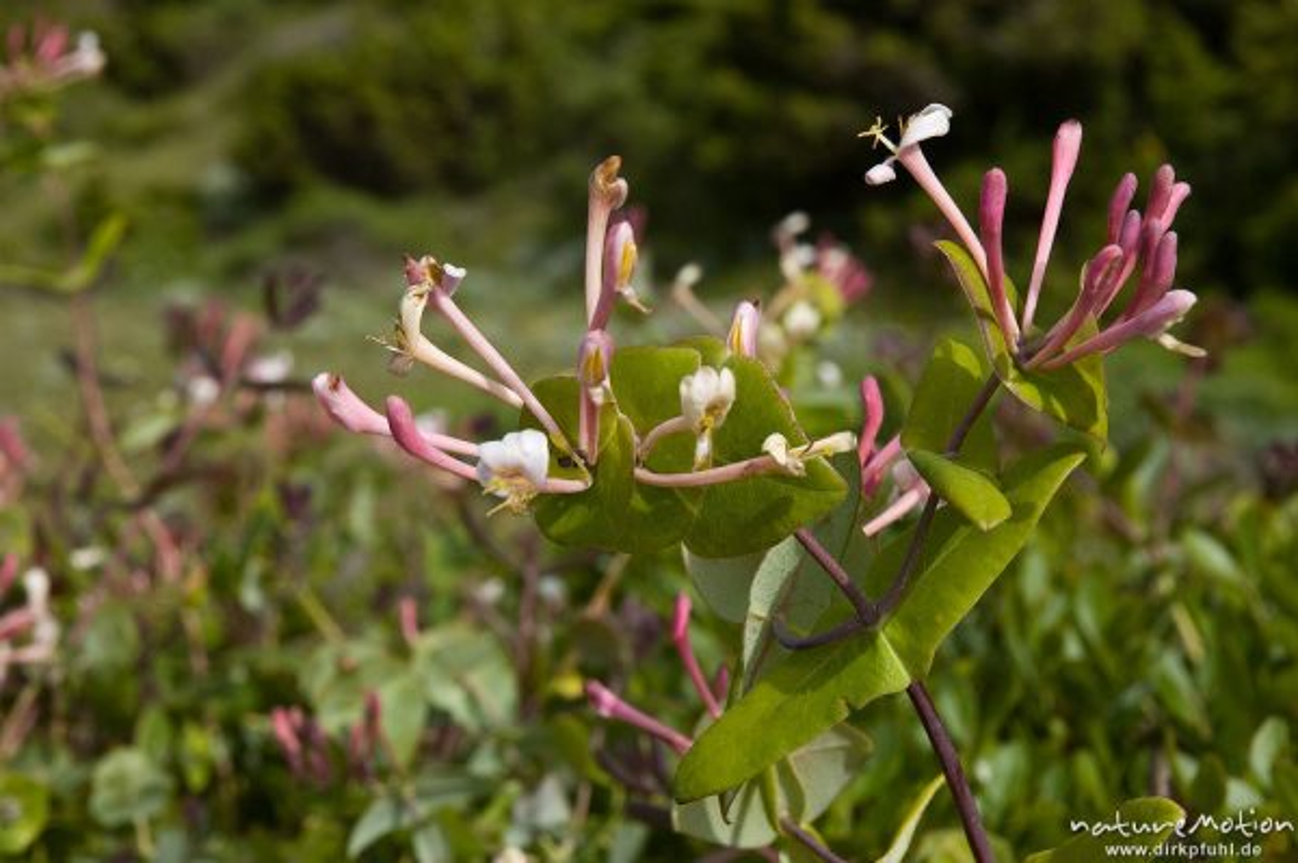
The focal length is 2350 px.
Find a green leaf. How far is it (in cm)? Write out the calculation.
Location: (870, 654)
Opposite edges: (680, 797), (1078, 463)
Apparent size = sqrt((1078 - 680)**2 + (797 - 463)**2) = 520 px
Physical size ~ 9.6 cm
Distance = focal length * physical size / apparent size = 2350 * 9.6 / 520 = 43.4 cm
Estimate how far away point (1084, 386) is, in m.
0.439
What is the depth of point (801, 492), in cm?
42.6
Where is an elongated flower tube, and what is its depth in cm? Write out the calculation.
Location: (1052, 208)
Opposite edges: (1024, 329), (1074, 120)
Apparent size = sqrt((1074 - 1024)**2 + (329 - 120)**2) = 215 px
Physical size ~ 4.0 cm
Distance = focal length * physical size / apparent size = 2350 * 4.0 / 215 = 43.7 cm
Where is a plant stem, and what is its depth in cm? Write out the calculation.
Location: (935, 500)
Opposite edges: (881, 617), (994, 373)
Apparent size = sqrt((994 - 881)**2 + (617 - 373)**2) = 269 px
Physical size ~ 5.1 cm
Distance = focal length * physical size / apparent size = 2350 * 5.1 / 269 = 44.6 cm
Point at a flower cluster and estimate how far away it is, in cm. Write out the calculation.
Location: (595, 355)
Opposite edges: (314, 390), (864, 286)
Apparent size = sqrt((864 - 314)**2 + (390 - 286)**2) = 560 px
Physical size ~ 10.2 cm
Distance = focal length * physical size / apparent size = 2350 * 10.2 / 560 = 42.8 cm
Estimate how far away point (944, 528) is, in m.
0.448
